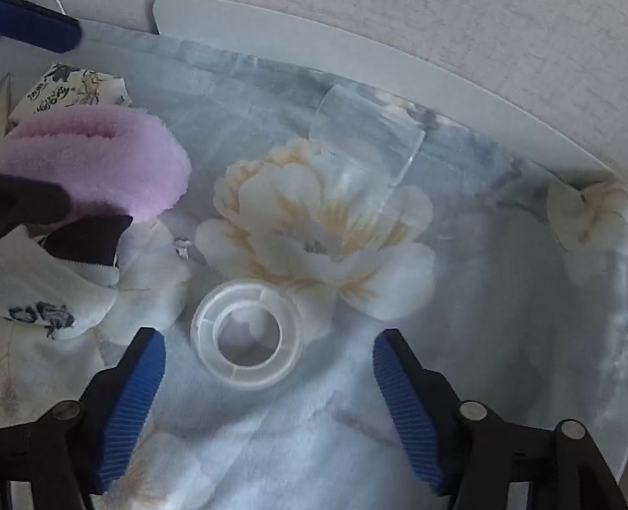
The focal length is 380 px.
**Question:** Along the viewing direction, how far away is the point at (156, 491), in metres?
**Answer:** 0.106 metres

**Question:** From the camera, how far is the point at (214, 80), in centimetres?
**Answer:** 16.4 centimetres

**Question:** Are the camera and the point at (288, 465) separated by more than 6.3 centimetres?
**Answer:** yes

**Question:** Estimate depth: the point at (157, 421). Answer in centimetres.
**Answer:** 11.5 centimetres

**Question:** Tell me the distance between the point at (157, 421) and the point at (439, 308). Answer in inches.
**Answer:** 4.4 inches

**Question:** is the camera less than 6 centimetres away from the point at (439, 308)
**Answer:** no

